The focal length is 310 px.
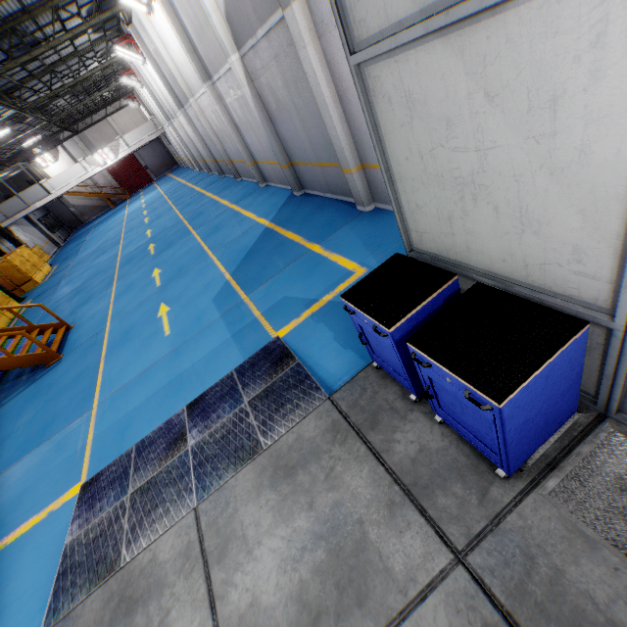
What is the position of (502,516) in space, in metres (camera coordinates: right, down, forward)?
(1.46, 1.57, 2.42)

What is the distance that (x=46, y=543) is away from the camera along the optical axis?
4.52 metres

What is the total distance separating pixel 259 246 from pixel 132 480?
643 cm

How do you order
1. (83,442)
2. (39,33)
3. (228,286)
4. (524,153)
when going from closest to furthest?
1. (524,153)
2. (83,442)
3. (228,286)
4. (39,33)

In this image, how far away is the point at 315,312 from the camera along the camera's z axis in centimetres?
568

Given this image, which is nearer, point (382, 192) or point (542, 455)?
point (542, 455)

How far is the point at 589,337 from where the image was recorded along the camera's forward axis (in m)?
2.30

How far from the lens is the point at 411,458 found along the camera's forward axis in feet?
9.87

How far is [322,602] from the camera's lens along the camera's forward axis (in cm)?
252

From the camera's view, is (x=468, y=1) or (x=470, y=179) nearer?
(x=468, y=1)

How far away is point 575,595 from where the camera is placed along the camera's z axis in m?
2.00

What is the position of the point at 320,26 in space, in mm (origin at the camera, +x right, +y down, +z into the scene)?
(128, -4988, 5457)

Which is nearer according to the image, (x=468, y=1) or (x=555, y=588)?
(x=468, y=1)

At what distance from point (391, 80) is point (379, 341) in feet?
7.13

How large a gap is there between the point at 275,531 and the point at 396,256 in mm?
3024

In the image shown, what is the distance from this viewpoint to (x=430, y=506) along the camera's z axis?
105 inches

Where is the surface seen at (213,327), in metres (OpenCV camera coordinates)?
(-2.21, 0.31, 6.90)

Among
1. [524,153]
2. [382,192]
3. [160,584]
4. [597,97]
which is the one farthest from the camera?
[382,192]

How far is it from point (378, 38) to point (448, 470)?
3.46 metres

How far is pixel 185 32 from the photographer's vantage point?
10.7 metres

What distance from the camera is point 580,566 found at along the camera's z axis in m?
2.08

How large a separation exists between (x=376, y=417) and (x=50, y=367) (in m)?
10.5

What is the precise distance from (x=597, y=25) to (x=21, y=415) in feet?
37.6
